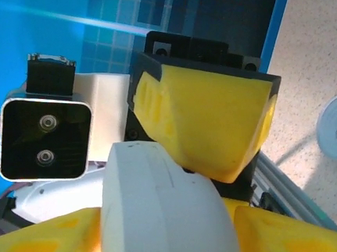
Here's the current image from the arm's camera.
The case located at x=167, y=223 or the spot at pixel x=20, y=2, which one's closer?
the case located at x=167, y=223

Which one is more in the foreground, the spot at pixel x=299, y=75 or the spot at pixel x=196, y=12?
the spot at pixel x=299, y=75

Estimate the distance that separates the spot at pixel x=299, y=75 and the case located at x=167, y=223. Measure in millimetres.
543 millimetres

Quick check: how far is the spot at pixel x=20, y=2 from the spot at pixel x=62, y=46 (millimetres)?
124 millimetres

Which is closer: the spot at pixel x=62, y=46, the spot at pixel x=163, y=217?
the spot at pixel x=163, y=217

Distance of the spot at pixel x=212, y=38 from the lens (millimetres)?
700 millimetres

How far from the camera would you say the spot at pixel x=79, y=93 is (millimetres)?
160 millimetres

